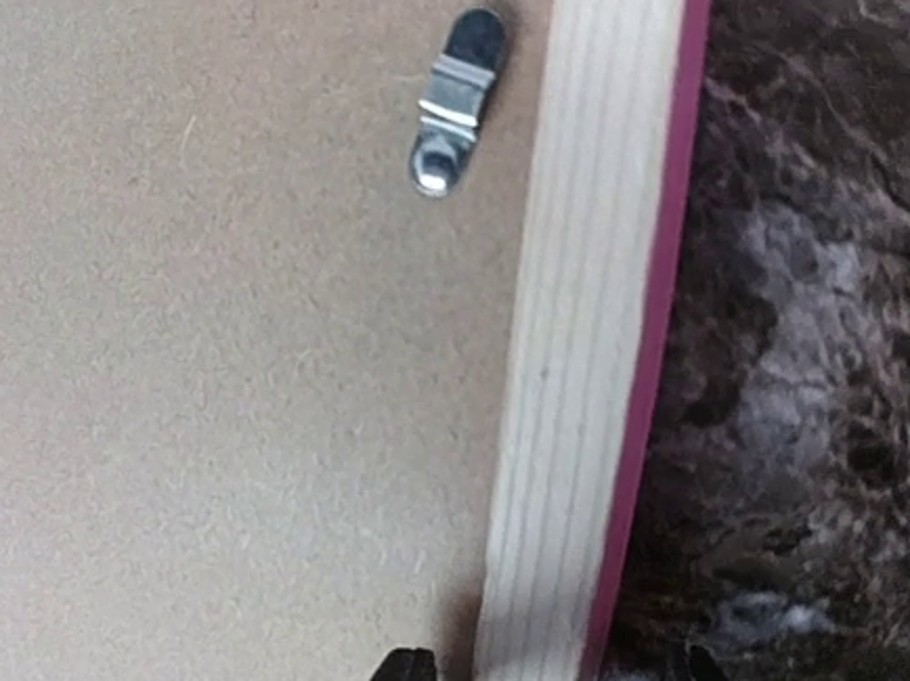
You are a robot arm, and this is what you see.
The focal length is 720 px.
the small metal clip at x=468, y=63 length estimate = 1.0 inches
